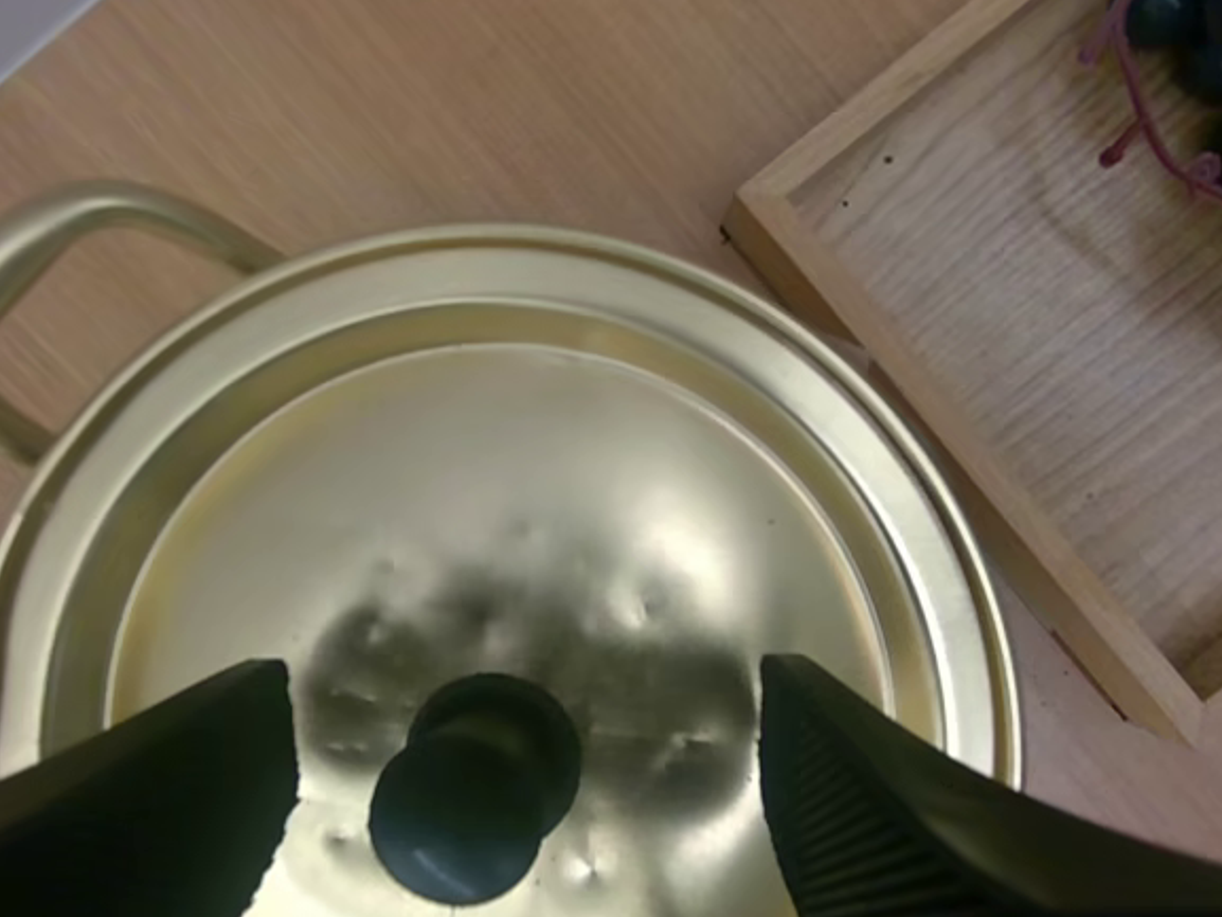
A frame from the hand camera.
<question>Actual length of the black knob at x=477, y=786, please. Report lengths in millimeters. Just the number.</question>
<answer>33</answer>
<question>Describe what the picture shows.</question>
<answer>A gripper's dark fingers are over a dented gold-coloured metal lid with a black knob, next to a wooden tray holding dark round fruit on a reddish stem, all on a wood-grain surface.</answer>
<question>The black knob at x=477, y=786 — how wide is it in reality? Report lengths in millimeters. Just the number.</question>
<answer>23</answer>
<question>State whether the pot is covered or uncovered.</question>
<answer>covered</answer>
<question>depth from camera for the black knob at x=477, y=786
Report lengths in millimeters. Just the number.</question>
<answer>106</answer>
